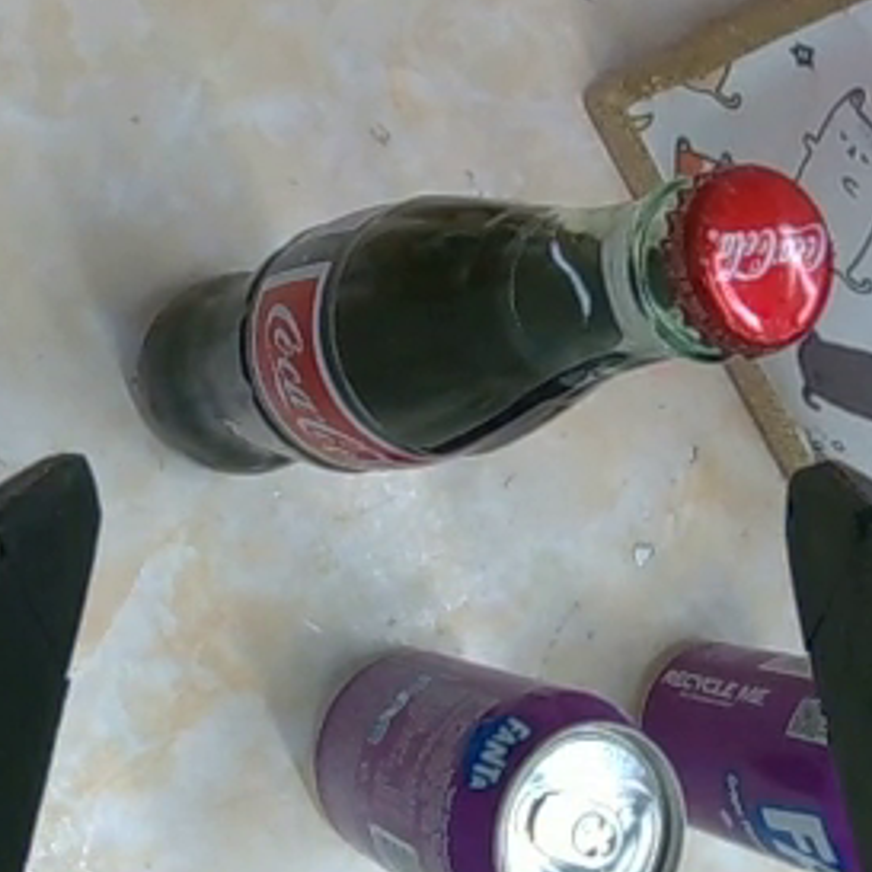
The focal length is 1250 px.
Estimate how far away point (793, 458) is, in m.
0.48
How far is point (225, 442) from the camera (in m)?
0.34
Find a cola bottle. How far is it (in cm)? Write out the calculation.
Pixel: (423, 330)
Endpoints: (459, 200), (507, 441)
Size in pixels = √((507 − 459)² + (441 − 200)²) = 246 px
Physical size ≈ 4.7 cm
Depth = focal length × physical size / size in pixels = 1250 × 4.7 / 246 = 23.9 cm
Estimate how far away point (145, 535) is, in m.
0.38
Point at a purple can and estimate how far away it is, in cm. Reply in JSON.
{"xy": [733, 713], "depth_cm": 40.0}
